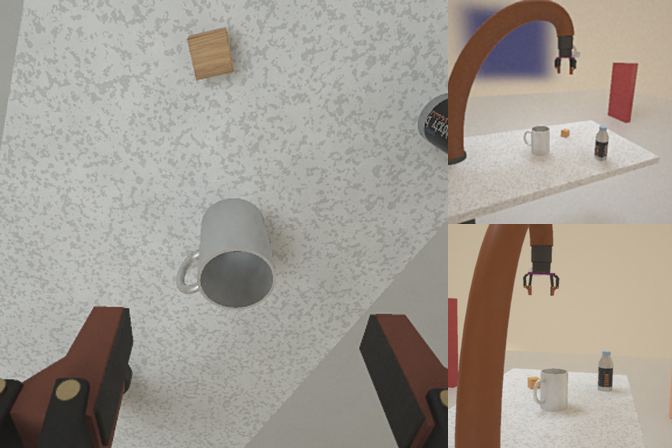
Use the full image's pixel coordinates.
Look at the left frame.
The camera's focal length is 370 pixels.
Operator: Tell me how far into the scene the mug at (233, 268) sits, measured from the camera.
Robot: Approx. 44.6 centimetres.
Operator: Can you measure the block at (210, 53) to the point at (279, 426)?
Robot: Approx. 182.8 centimetres.
Operator: I need the actual distance from the mug at (233, 268) to the point at (129, 97), not the on-screen one.
Robot: Approx. 22.2 centimetres.
Operator: the block at (210, 53) vs the point at (307, 232), which is further away
Robot: The point at (307, 232).
Operator: the depth at the point at (67, 200)?
Robot: Approx. 43.8 centimetres.
Operator: Is the separation between the point at (162, 419) and the camera under 200 centimetres? Reply YES or NO.
Robot: YES.
